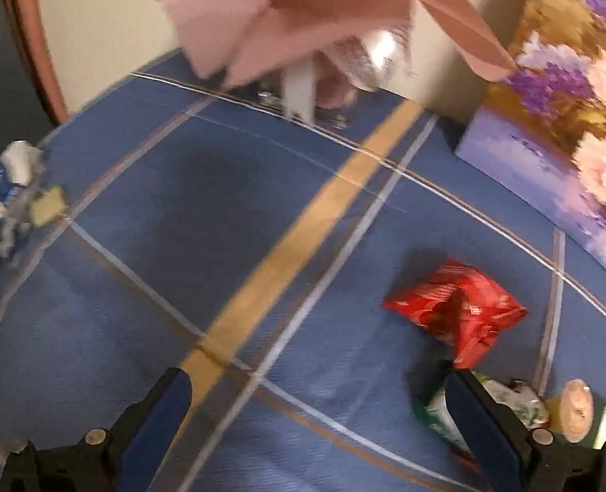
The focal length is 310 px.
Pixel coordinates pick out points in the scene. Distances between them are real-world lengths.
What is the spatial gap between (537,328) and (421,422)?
0.14m

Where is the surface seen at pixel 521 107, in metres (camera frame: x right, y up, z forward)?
(0.213, 0.147, 0.233)

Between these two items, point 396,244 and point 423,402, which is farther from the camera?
point 396,244

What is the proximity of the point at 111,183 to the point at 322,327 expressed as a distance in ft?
0.80

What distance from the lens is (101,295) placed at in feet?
0.66

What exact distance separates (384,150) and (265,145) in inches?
4.67

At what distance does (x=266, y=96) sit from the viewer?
0.33 m

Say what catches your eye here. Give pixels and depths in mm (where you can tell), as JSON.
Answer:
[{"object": "green-and-white packet", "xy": [439, 421], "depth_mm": 150}, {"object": "red snack packet", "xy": [457, 313], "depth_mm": 167}, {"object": "round pastry", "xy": [576, 409]}, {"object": "blue checked cloth", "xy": [227, 219], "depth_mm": 242}]

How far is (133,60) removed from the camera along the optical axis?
453mm

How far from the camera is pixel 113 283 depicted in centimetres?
20.6

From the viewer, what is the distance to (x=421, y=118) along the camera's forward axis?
345 mm

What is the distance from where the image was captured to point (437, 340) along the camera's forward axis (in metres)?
0.20

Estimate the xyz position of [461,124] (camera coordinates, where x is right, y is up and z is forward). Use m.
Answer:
(0.205, 0.166, 0.350)

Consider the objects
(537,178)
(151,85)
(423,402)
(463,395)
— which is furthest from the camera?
(151,85)

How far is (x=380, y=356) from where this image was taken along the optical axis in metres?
0.19

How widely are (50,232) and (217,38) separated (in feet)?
0.75

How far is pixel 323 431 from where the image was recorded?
0.16 metres

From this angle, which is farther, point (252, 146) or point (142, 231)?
point (252, 146)
